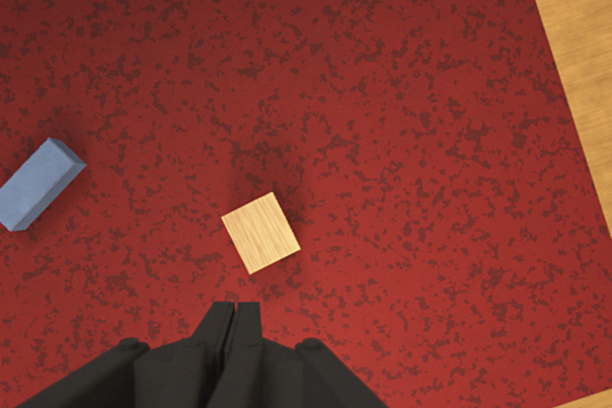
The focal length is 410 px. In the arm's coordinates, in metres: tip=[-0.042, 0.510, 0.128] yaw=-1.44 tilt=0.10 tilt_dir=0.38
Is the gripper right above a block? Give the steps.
Block: pixel (260, 233)
Going straight down, the gripper lands at: (267, 256)
Gap right in the image ≈ -0.006 m
Gap up in the image ≈ 0.019 m
Image right, in the arm's axes = (cos(yaw), sin(yaw)) = (cos(-1.44), sin(-1.44)) = (0.130, -0.991)
Image up, in the arm's axes = (-sin(yaw), cos(yaw)) = (0.991, 0.130)
Move = gap right × image right + gap up × image up = -0.006 × (0.130, -0.991) + 0.019 × (0.991, 0.130) = (0.018, 0.008) m
New position = tip + move = (-0.042, 0.510) + (0.018, 0.008) = (-0.024, 0.518) m
Distance to move = √(0.018² + 0.008²) = 0.01970 m
Lined up (within 0.02 m)? 0.01970 < 0.02, so yes
